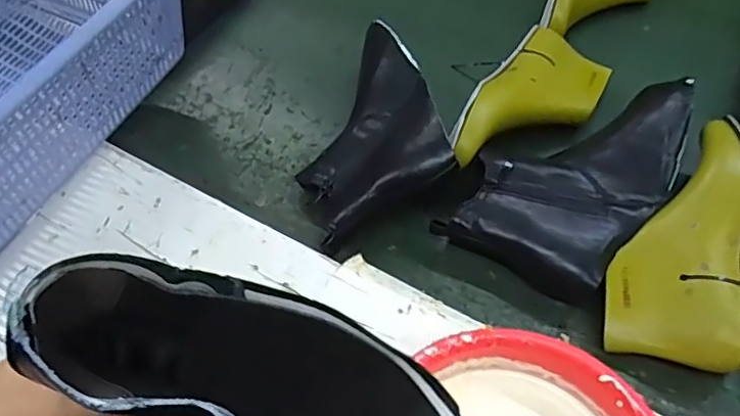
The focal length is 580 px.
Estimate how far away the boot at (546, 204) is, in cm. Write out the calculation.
Edge pixels: (693, 79), (531, 286)
Real size ≈ 25.3 cm
Size in the image = √((693 - 531)² + (286 - 79)²) = 263 px
Distance = focal length × real size / size in the image = 580 × 25.3 / 263 = 55.8 cm
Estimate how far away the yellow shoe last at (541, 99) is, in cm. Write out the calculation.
Edge pixels: (574, 49), (461, 166)
Real size ≈ 17.4 cm
Size in the image = √((574 - 461)² + (166 - 49)²) = 163 px
Distance = focal length × real size / size in the image = 580 × 17.4 / 163 = 61.9 cm
